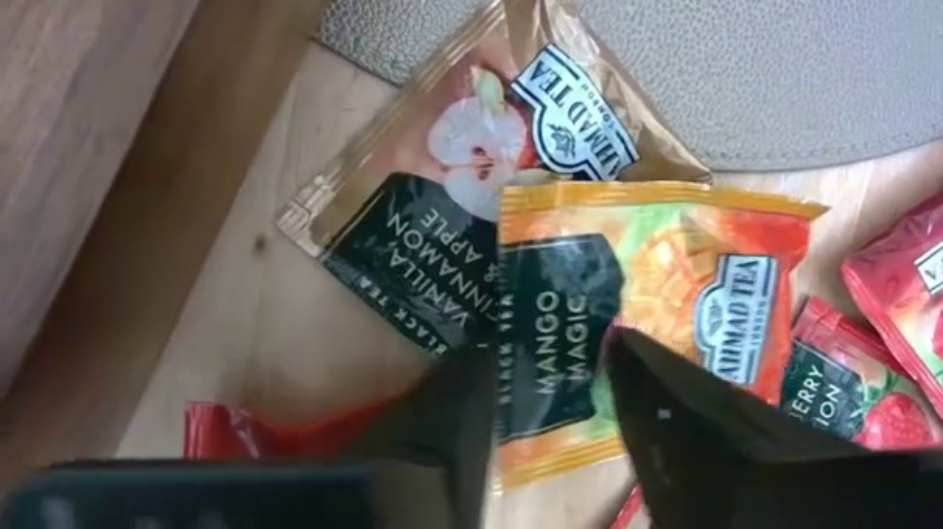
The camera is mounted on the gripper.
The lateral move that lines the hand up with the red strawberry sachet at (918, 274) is 0.096 m to the right.
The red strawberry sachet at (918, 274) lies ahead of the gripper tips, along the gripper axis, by 0.022 m.
